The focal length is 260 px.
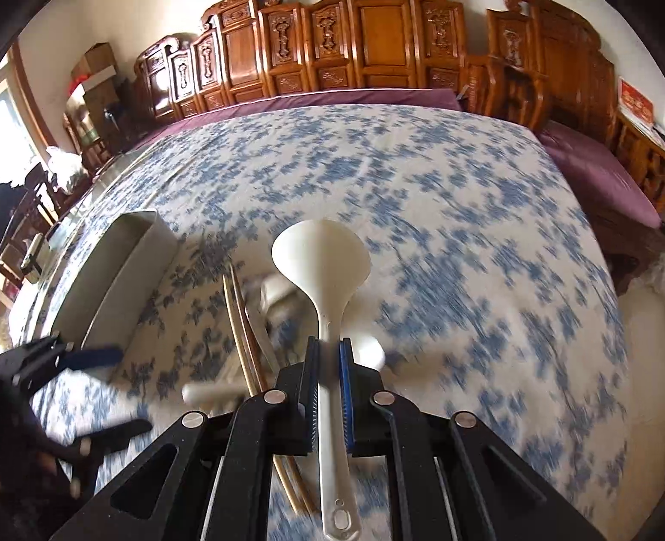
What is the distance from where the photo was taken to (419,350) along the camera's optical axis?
0.179 metres

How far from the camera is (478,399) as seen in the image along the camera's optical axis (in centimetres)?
14.8

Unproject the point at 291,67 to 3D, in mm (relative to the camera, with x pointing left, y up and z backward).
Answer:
(189, 965, -964)

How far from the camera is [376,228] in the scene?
258 millimetres

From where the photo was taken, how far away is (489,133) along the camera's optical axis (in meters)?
0.374

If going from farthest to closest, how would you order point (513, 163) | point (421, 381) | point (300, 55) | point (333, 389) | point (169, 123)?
point (169, 123) > point (300, 55) > point (513, 163) > point (421, 381) > point (333, 389)

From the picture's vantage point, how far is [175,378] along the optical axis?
0.188 metres

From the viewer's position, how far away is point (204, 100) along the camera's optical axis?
117.4 cm

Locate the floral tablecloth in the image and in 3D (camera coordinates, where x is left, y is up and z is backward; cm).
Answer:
(480, 232), at (-15.0, 3.9, -23.6)

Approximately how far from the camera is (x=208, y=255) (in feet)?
0.894

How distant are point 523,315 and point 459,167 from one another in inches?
8.61

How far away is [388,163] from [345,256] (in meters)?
0.231

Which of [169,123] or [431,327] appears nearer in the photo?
[431,327]

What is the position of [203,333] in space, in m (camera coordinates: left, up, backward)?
(0.116, -0.056, -0.212)

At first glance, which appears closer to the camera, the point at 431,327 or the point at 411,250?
the point at 431,327

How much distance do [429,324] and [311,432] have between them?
0.147m

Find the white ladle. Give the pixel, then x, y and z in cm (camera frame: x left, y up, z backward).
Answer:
(326,267), at (0.3, 0.2, -14.9)

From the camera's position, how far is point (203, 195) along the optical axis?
35.5cm

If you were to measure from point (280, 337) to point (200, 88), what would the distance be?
1621mm
